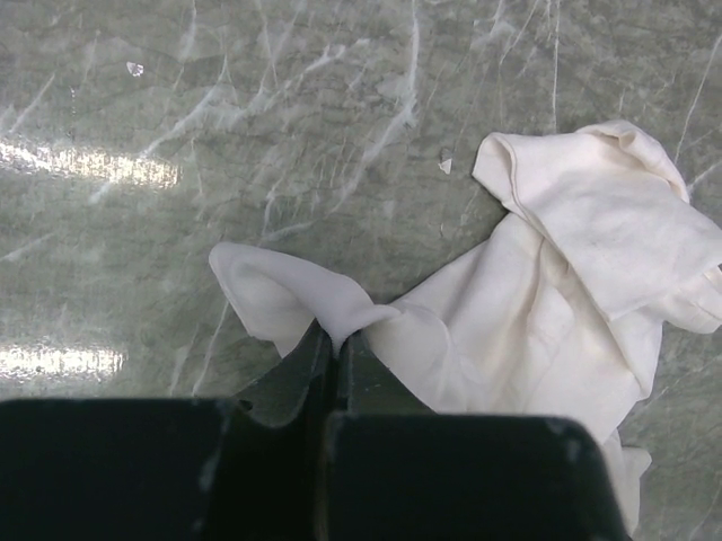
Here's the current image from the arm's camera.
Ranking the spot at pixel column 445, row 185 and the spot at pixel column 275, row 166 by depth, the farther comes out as the spot at pixel column 445, row 185.
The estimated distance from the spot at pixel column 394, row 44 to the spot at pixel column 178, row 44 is 117mm.
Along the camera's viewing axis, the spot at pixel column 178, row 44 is 212mm out.
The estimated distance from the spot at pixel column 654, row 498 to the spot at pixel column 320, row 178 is 421mm.
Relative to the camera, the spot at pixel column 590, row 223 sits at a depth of 264mm.
